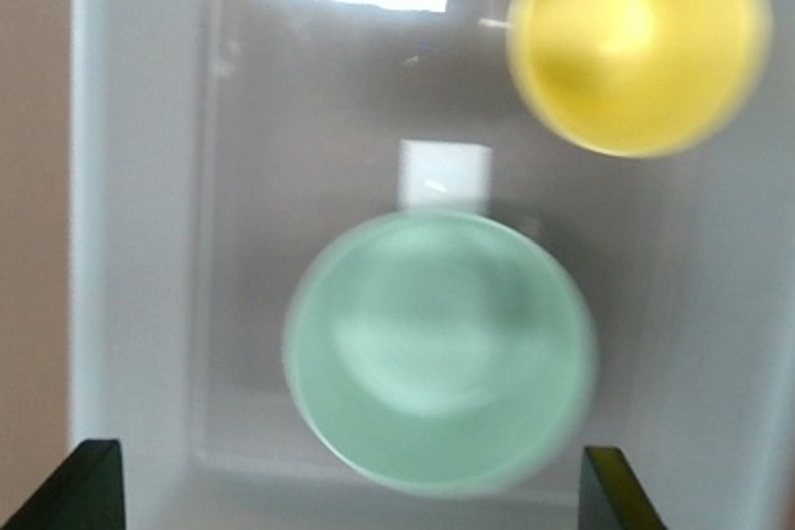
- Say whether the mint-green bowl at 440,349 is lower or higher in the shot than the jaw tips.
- higher
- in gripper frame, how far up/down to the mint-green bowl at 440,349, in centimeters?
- 2.3 centimeters down
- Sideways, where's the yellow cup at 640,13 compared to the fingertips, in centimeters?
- 10.6 centimeters to the right
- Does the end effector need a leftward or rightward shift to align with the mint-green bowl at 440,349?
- right
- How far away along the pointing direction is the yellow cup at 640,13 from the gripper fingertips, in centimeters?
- 16.2 centimeters
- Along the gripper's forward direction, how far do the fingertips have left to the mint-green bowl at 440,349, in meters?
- 0.187 meters
